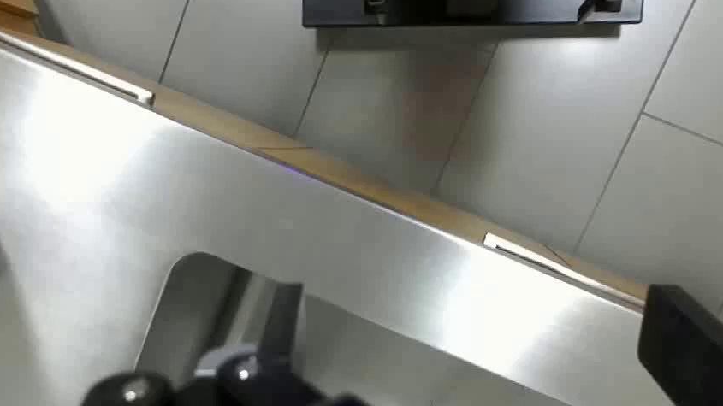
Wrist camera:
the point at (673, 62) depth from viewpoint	1.23 m
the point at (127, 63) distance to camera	1.33 m
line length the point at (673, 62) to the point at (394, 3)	0.55 m
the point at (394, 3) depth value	1.18 m
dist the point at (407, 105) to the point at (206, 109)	0.40 m
